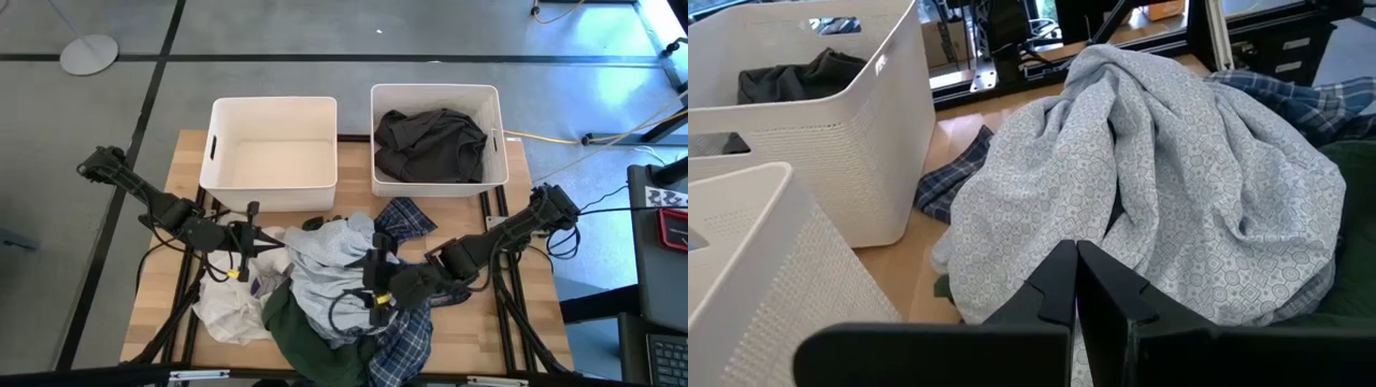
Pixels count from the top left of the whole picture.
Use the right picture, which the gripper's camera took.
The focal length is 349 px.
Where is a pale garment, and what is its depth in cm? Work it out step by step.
Pixel: (1172, 184)
Opposite edges: (964, 182), (1344, 187)
Size in the image = √((1344 - 964)² + (187 - 182)²) = 380 px
Physical size ≈ 24.6 cm
Distance = focal length × physical size / size in the image = 349 × 24.6 / 380 = 22.6 cm
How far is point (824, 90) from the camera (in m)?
0.566
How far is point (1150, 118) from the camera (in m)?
0.241
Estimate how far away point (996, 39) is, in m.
0.618
